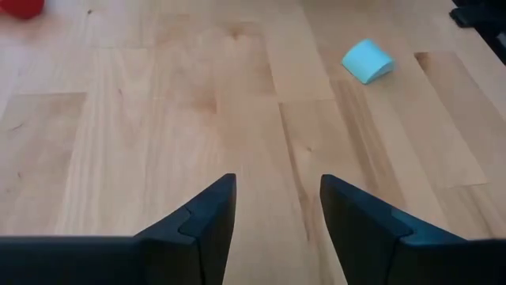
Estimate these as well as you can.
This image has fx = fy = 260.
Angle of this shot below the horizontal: 59 deg
